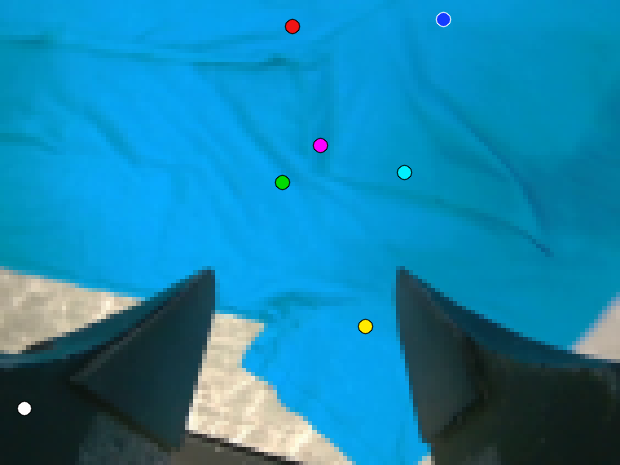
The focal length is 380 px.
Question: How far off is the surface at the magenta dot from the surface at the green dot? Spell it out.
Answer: thirty-eight millimetres

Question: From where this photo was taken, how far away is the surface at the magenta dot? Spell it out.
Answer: two hundred fifty-seven millimetres

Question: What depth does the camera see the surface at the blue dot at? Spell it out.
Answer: two hundred twenty-one millimetres

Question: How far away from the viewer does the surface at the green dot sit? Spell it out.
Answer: two hundred seventy millimetres

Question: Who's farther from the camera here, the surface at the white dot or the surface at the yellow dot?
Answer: the surface at the yellow dot

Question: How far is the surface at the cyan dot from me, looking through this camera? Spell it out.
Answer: two hundred fifty millimetres

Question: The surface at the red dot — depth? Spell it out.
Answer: two hundred thirty-nine millimetres

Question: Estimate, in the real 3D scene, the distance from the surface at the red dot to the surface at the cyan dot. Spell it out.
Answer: one hundred seventeen millimetres

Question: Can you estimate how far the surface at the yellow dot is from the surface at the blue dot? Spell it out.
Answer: two hundred ten millimetres

